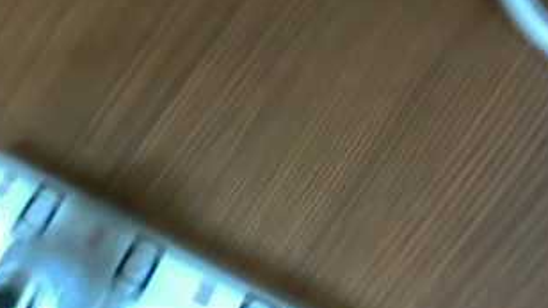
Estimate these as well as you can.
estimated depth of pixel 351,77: 25 centimetres
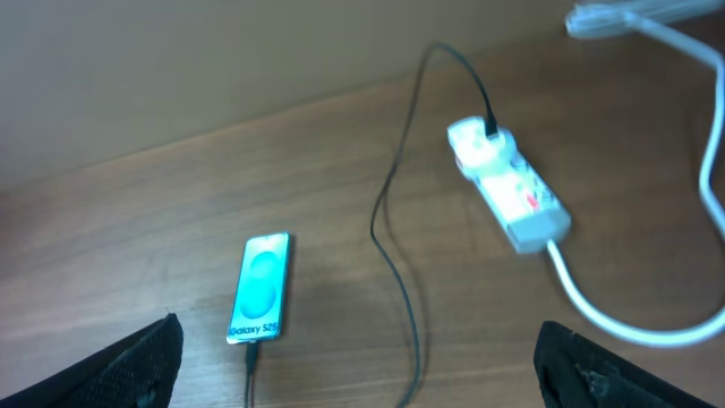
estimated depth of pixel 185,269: 54 centimetres
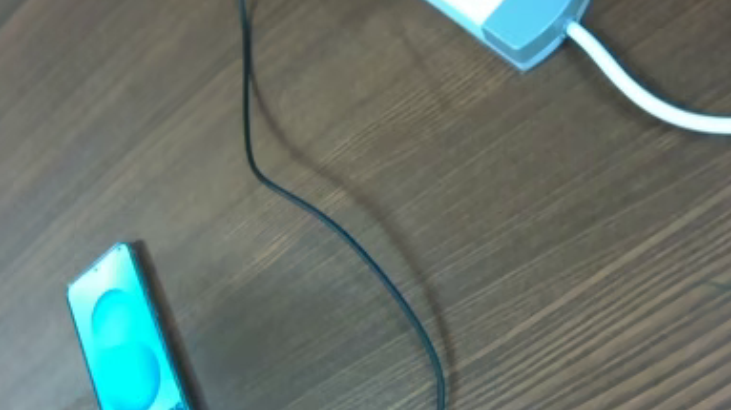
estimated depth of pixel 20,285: 50 centimetres
